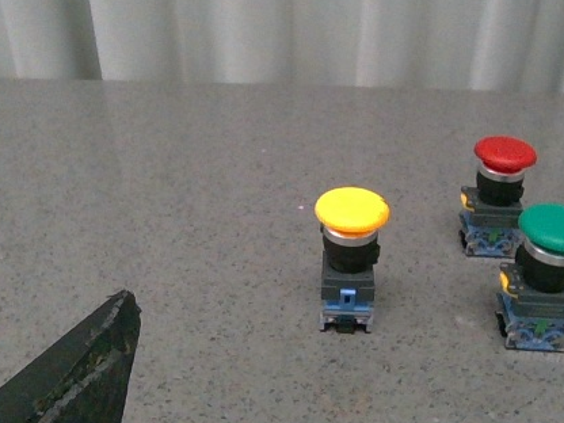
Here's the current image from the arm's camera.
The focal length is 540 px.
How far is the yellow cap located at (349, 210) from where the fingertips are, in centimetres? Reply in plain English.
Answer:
18.0 cm.
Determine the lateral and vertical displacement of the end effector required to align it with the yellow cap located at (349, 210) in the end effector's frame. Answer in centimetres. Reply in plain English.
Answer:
The gripper should go 1.3 cm to the right and 8.2 cm down.
